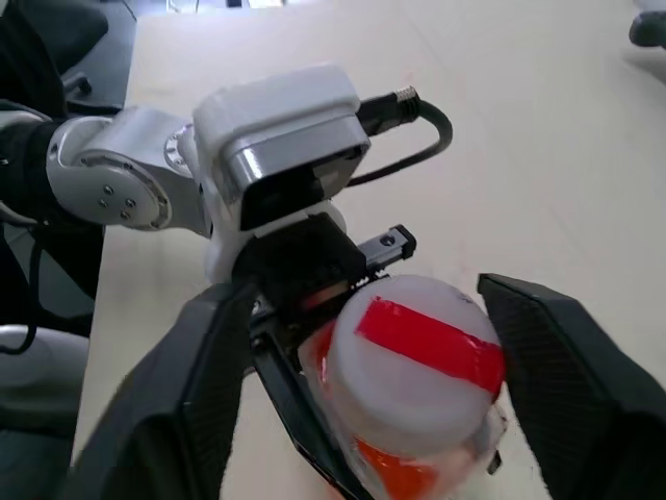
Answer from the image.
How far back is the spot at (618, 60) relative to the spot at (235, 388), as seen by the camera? Approx. 17.9 inches.
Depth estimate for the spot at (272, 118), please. Approx. 4.1 inches.
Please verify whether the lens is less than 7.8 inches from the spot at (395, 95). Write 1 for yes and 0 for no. 1
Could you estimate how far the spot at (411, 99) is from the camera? Approx. 5.8 inches.
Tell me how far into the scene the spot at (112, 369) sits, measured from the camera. Approx. 11.1 inches.
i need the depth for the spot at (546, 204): Approx. 14.7 inches.
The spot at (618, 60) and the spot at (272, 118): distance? Approx. 24.6 inches.
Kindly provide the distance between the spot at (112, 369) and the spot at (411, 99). Approx. 10.3 inches.
